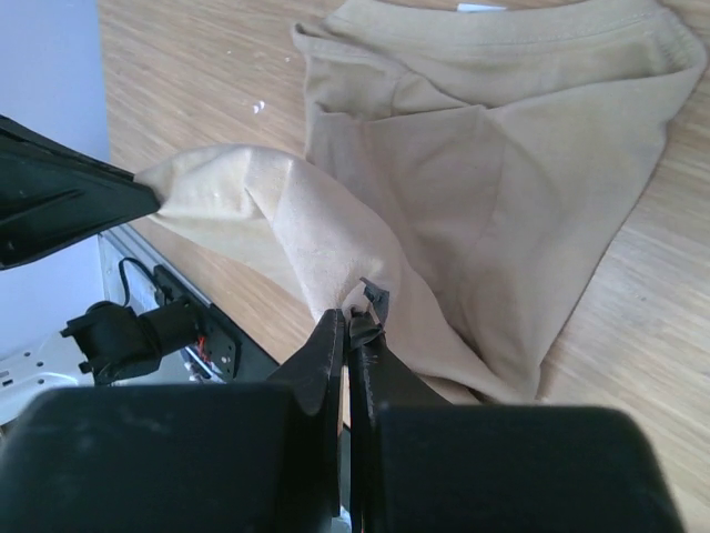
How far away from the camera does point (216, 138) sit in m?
0.45

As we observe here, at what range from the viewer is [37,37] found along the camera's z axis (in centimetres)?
55.7

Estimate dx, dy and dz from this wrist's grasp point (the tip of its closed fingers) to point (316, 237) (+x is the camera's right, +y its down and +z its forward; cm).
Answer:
(-1.3, -3.0, 2.8)

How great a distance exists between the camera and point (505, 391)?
286 mm

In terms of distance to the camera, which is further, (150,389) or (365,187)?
(365,187)

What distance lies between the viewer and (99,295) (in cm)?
82.2

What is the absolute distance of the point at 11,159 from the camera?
202mm

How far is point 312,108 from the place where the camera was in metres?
0.35

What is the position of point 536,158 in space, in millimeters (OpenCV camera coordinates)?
(103, -62, 247)

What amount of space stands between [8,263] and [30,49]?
50.4 cm

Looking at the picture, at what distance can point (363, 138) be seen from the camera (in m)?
0.32

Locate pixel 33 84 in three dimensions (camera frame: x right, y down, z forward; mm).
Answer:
(-435, -244, 580)

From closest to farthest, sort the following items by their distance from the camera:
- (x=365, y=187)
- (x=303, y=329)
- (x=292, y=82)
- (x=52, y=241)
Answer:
(x=52, y=241) < (x=365, y=187) < (x=292, y=82) < (x=303, y=329)

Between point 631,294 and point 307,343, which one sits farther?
point 631,294

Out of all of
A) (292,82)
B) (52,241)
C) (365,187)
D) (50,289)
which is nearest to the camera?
(52,241)

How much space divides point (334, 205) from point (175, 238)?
0.45m

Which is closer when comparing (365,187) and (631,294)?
(631,294)

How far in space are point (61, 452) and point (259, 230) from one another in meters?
0.20

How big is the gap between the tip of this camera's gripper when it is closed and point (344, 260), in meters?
0.03

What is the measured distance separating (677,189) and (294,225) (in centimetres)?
18.5

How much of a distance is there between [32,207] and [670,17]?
315mm

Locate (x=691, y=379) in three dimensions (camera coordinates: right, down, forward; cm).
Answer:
(17.8, 6.0, 22.8)

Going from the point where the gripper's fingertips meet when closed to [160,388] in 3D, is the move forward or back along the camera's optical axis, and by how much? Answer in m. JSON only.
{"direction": "back", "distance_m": 0.114}

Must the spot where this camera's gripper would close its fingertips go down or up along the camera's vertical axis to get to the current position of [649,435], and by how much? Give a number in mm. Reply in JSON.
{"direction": "down", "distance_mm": 81}

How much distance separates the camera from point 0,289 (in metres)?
0.69

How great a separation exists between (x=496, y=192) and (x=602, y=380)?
0.13 meters

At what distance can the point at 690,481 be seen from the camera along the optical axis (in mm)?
243
